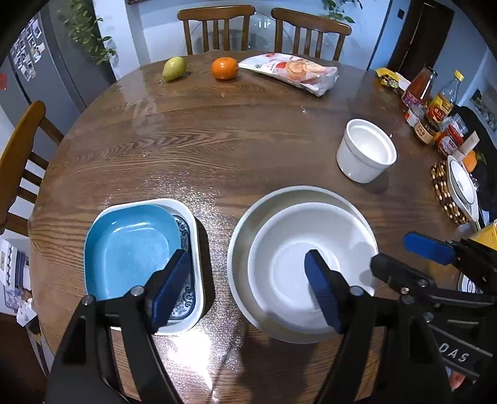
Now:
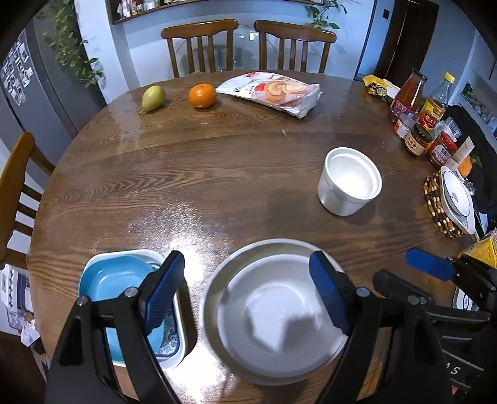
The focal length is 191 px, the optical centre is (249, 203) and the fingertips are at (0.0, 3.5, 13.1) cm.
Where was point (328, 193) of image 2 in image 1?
[349, 156]
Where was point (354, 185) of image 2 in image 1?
[372, 152]
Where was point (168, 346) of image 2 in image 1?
[182, 306]
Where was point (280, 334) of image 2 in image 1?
[300, 291]
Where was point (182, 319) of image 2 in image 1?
[201, 271]
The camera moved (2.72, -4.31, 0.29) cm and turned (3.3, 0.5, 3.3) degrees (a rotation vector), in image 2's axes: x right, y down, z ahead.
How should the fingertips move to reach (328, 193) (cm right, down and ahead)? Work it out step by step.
Same point in image 1: (349, 156)
Lens distortion: too large to triangulate
Depth: about 22.9 cm
Right of the camera: about 10.1 cm
Down from the camera: about -1.3 cm
From the fingertips = (right, down, depth) - fingertips = (10.1, -1.3, 22.9) - (0.0, 3.5, 13.1) = (10.1, -4.8, 9.8) cm
Is that point where the fingertips would close? no
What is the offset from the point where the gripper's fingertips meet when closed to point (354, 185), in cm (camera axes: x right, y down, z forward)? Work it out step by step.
Same point in image 1: (372, 152)
Lens distortion: too large to triangulate
Depth: about 25.9 cm
Right of the camera: about 16.0 cm
Down from the camera: about -2.8 cm
From the fingertips = (right, down, depth) - fingertips = (16.0, -2.8, 25.9) - (0.0, 3.5, 13.1) = (16.0, -6.3, 12.8) cm
Is that point where the fingertips would close? no
